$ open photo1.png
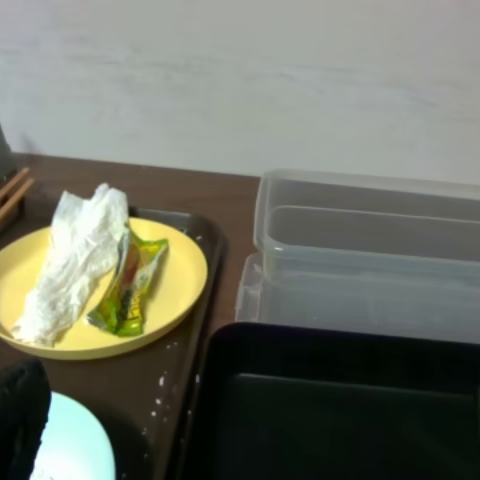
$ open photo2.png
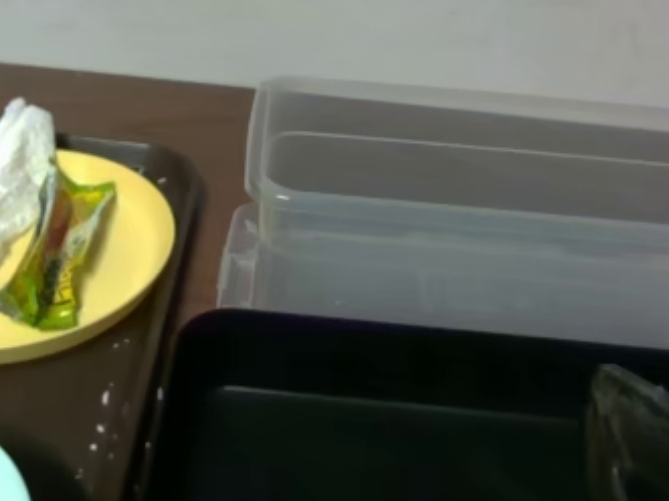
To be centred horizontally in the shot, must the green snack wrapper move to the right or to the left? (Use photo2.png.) right
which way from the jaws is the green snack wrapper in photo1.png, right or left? left
